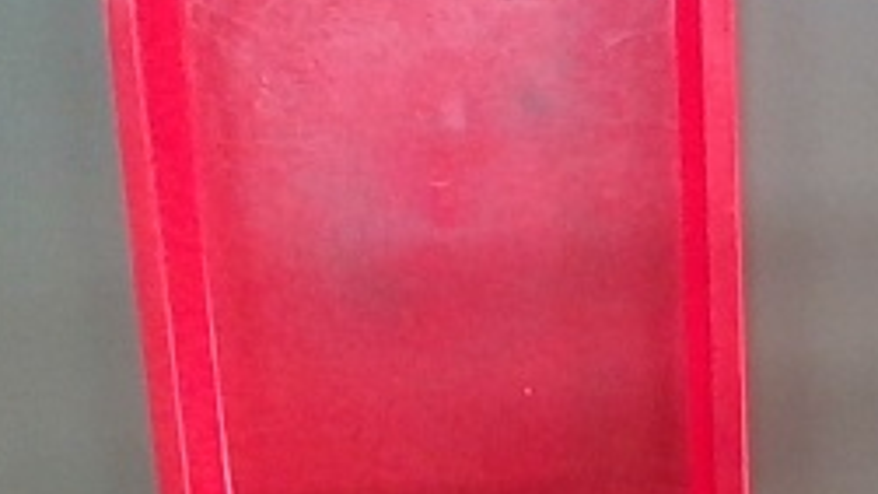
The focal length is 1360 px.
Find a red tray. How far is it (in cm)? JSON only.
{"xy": [432, 85], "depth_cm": 60.5}
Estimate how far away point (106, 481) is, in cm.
63.8
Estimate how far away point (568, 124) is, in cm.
60.9
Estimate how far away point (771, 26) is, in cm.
60.2
